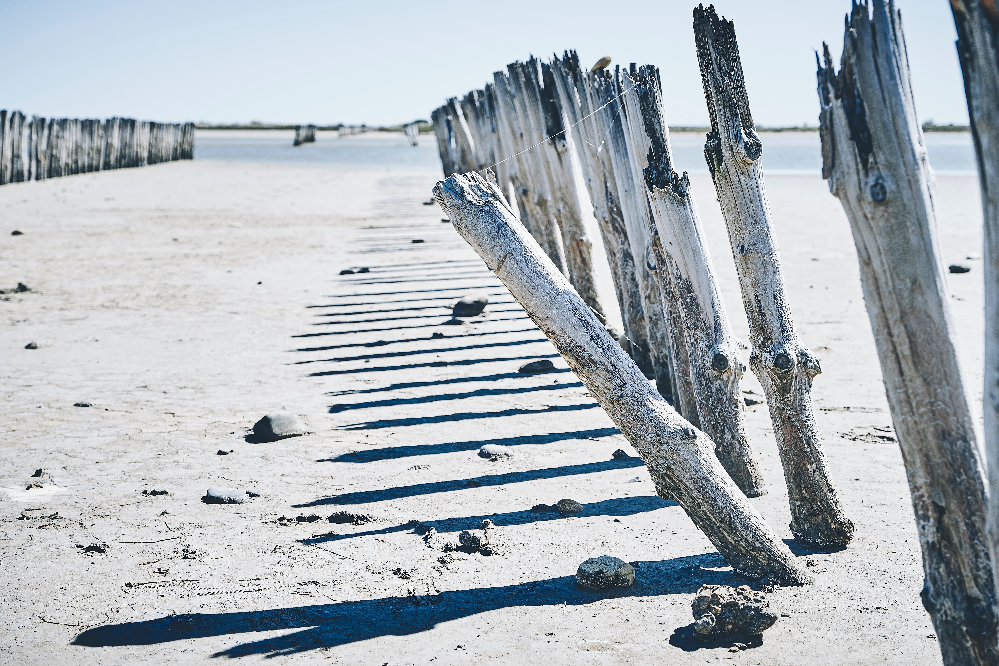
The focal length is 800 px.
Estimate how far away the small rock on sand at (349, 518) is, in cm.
385.5
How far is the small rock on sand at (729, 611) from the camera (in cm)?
277.1
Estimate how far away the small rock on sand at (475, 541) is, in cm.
355.1
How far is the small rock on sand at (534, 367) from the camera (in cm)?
644.1
